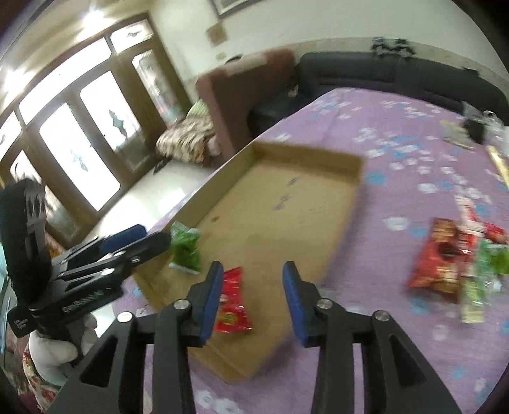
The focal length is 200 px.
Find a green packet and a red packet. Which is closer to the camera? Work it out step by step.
Green packet: at (186, 252), depth: about 23.1 cm
Red packet: at (232, 299), depth: about 17.8 cm
Compare the depths: 17.8 < 23.1
Closer: red packet
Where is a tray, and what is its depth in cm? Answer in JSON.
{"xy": [305, 153], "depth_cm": 28.8}
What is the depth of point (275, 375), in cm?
13.1
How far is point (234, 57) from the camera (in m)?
1.105
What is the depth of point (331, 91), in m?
0.526
